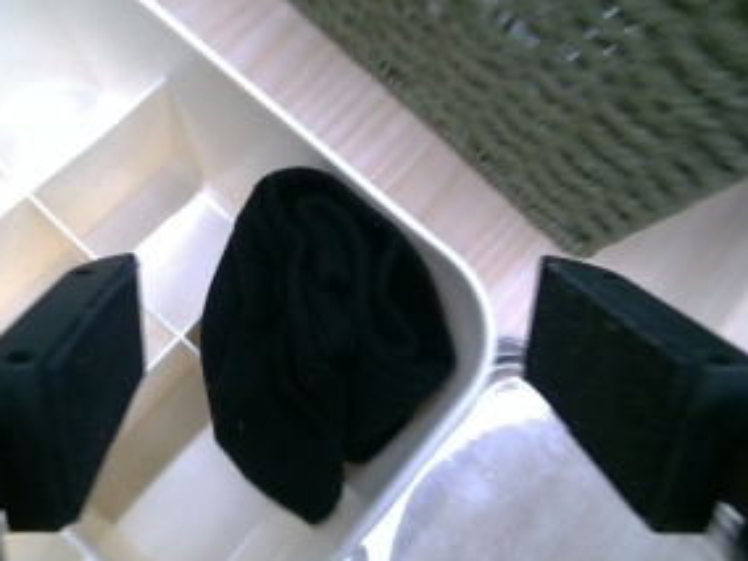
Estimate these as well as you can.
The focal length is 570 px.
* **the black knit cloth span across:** 2.5 inches
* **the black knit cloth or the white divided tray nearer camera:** The black knit cloth
